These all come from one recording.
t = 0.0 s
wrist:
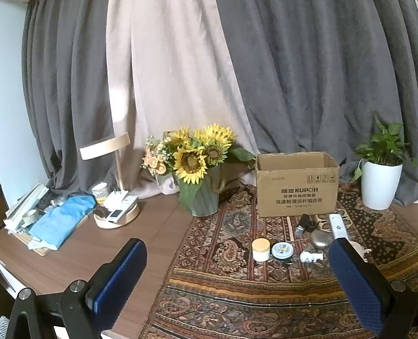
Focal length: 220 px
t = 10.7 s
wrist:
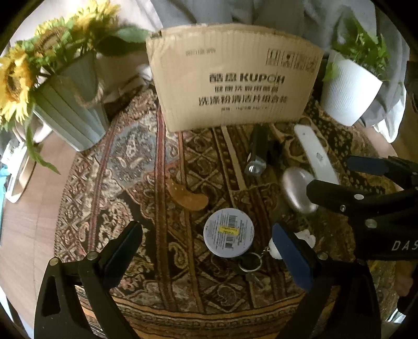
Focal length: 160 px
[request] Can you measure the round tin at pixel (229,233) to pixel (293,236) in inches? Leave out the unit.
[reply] 2.8
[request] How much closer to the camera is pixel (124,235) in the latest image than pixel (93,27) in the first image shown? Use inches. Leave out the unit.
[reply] 22.8
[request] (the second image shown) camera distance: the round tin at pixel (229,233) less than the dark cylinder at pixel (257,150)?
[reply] yes
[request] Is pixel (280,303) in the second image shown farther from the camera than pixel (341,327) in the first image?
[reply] no
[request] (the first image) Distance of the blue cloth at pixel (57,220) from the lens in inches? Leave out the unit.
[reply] 27.0
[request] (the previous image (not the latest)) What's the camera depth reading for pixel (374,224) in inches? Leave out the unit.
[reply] 18.2
